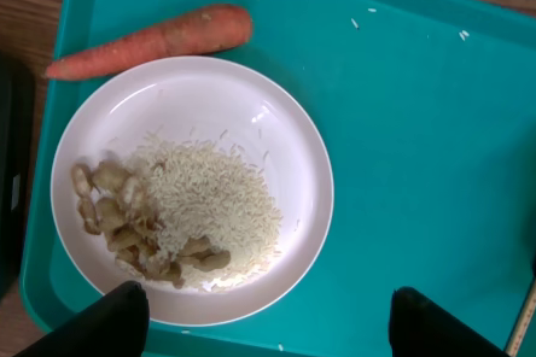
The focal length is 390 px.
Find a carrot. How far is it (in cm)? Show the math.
Position in the image: (211, 29)
Edge pixels: (46, 70), (250, 19)
Size in the image = √((250 − 46)² + (70 − 19)²) = 210 px
True size ≈ 12.5 cm
Depth = focal length × true size / size in the image = 390 × 12.5 / 210 = 23.2 cm
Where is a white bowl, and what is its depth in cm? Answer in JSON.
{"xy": [179, 94], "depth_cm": 25.9}
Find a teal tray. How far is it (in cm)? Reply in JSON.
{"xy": [455, 118], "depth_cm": 28.7}
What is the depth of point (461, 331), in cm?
6.9
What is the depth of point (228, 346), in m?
0.303
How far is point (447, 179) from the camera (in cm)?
29.6
